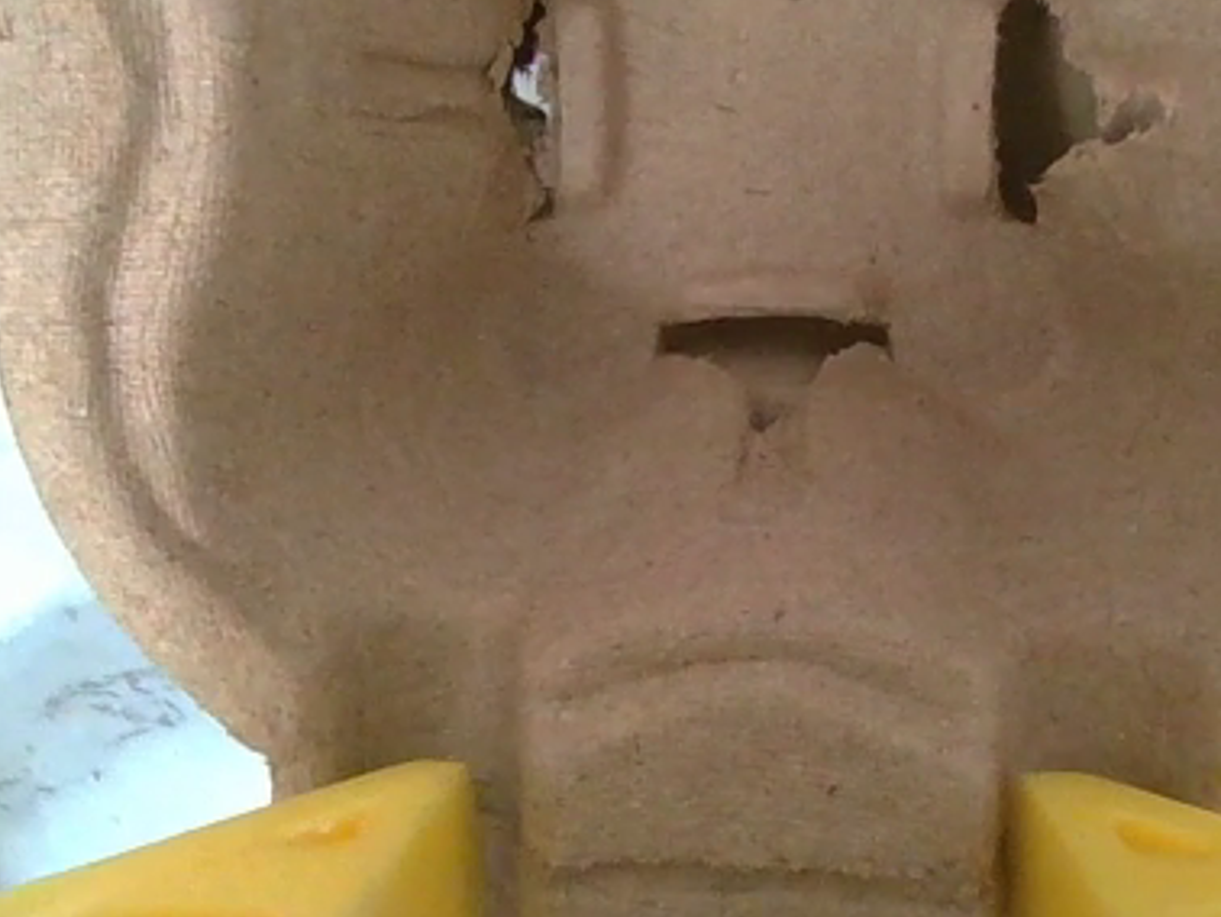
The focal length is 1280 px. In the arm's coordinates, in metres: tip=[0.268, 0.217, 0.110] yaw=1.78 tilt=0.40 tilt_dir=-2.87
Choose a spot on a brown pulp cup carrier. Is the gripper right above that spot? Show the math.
Brown pulp cup carrier: pixel (770, 201)
Where the gripper would land: (742, 823)
Gap right in the picture ≈ 0.002 m
Gap up in the picture ≈ 0.047 m
Picture right, in the arm's axes = (cos(yaw), sin(yaw)) = (cos(1.78), sin(1.78)) = (-0.208, 0.978)
Picture up, in the arm's axes = (-sin(yaw), cos(yaw)) = (-0.978, -0.208)
Move = gap right * picture right + gap up * picture up = 0.002 * (-0.208, 0.978) + 0.047 * (-0.978, -0.208) = (-0.046, -0.008) m
Goal = tip + move = (0.268, 0.217) + (-0.046, -0.008) = (0.222, 0.209) m
Distance to move = sqrt((-0.046)^2 + (-0.008)^2) = 0.047 m
Lined up (within 0.02 m)? 0.047 >= 0.02, so no
